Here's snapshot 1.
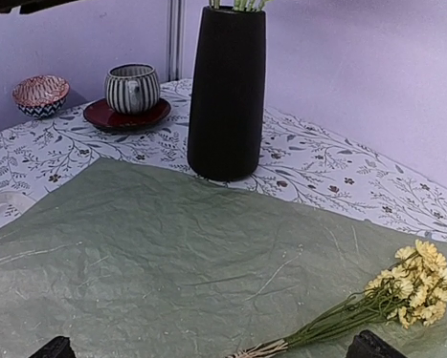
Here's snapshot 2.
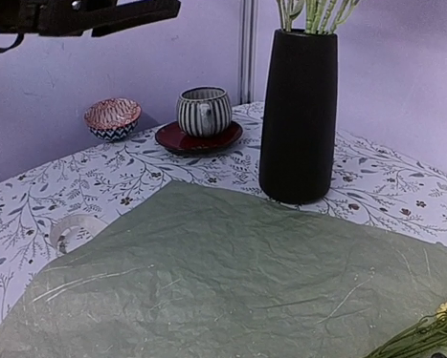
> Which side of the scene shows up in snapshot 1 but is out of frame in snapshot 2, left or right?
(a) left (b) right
(b)
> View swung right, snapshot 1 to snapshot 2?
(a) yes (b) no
(b)
